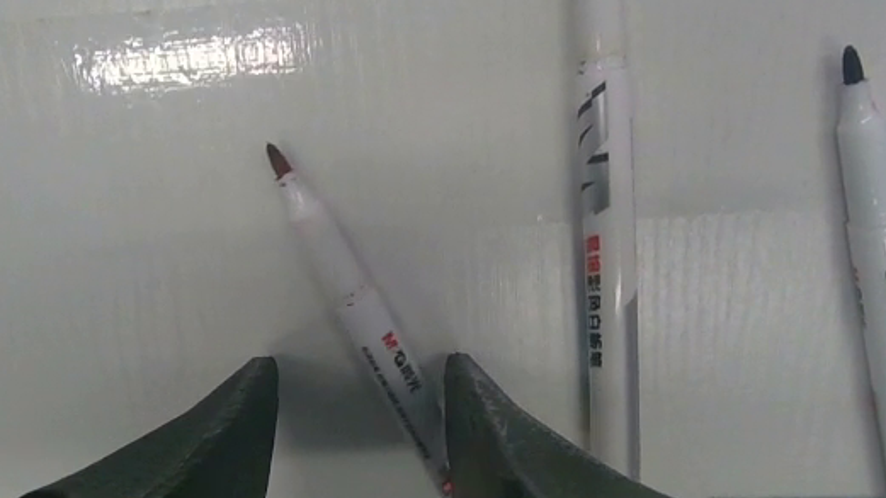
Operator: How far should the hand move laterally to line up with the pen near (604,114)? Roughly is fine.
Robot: 5 cm right.
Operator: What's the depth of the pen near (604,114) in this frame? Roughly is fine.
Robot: About 13 cm.
